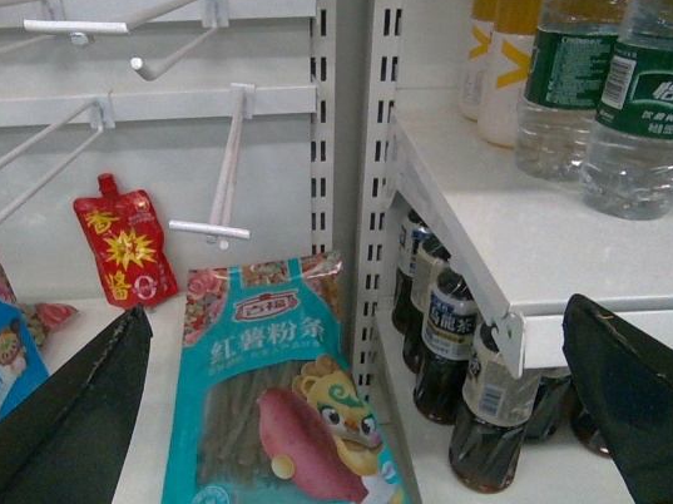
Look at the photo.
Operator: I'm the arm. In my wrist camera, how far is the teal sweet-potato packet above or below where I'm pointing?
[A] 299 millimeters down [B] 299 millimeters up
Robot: [A]
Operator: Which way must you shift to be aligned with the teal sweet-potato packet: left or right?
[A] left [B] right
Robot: [A]
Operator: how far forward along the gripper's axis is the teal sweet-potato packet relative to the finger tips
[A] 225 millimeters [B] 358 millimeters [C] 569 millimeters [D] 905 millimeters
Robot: [A]
